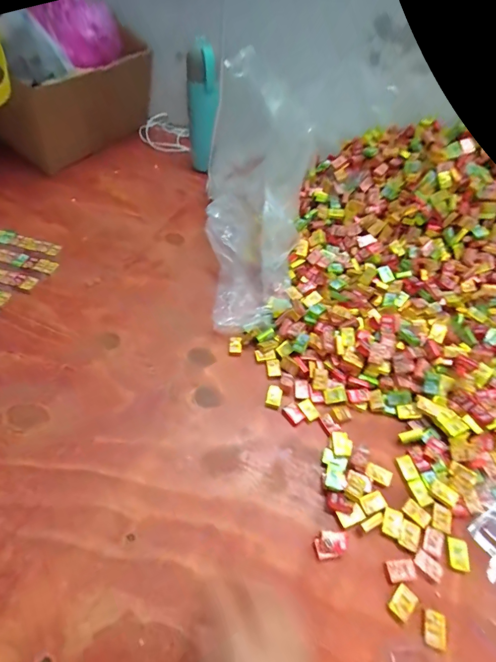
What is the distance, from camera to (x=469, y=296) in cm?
54.0

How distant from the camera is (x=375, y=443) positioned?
0.424 m

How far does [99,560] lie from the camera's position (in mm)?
339

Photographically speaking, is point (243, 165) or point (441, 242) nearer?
point (441, 242)

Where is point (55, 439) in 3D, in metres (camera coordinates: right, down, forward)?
(-0.213, 0.120, 0.405)

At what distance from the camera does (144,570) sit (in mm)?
336

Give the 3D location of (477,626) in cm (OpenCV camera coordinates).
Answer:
(20.1, 25.8, 32.1)

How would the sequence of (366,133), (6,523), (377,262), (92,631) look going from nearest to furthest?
(92,631) → (6,523) → (377,262) → (366,133)

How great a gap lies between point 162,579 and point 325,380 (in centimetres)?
26.7

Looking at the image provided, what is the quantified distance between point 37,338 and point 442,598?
0.535 meters

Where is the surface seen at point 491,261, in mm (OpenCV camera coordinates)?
(383, -109, 576)

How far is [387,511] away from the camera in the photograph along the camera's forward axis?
370 mm

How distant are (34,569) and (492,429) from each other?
491 mm

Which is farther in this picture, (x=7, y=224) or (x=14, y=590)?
(x=7, y=224)

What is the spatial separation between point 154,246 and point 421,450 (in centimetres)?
50.0

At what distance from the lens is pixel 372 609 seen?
326mm

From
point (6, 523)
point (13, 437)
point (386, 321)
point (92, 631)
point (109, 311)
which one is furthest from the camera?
point (109, 311)

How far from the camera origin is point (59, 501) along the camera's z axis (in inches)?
14.56

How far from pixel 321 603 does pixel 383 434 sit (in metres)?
0.187

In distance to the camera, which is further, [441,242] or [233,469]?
[441,242]

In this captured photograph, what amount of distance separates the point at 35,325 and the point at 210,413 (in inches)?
10.68

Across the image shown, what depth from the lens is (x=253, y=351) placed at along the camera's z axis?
19.22 inches

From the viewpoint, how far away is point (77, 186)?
0.769 metres
